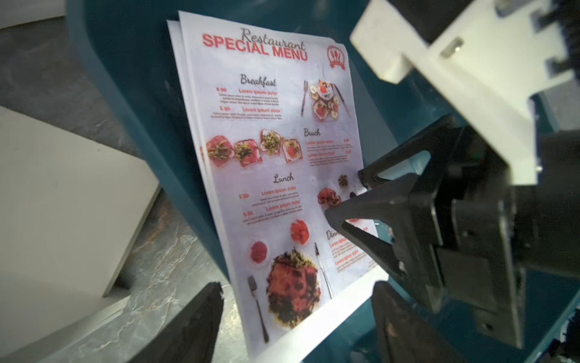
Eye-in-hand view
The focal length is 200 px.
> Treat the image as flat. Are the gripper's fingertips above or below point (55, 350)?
above
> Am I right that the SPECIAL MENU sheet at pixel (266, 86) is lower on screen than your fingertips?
no
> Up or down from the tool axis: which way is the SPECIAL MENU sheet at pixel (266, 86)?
up
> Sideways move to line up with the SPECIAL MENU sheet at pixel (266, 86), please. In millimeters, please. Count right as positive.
-20
